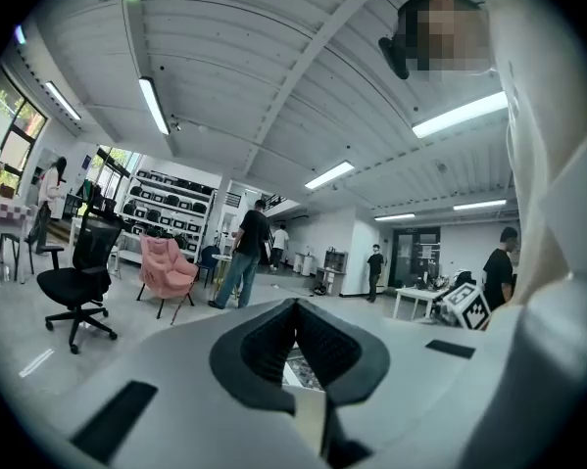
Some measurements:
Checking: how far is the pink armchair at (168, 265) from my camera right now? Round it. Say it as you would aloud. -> one hundred seventy centimetres
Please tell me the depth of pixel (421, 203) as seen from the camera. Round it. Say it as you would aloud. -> three hundred twenty-two centimetres
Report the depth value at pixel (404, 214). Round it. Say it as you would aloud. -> three hundred thirty-five centimetres
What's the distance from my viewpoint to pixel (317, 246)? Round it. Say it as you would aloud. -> five hundred thirty-seven centimetres
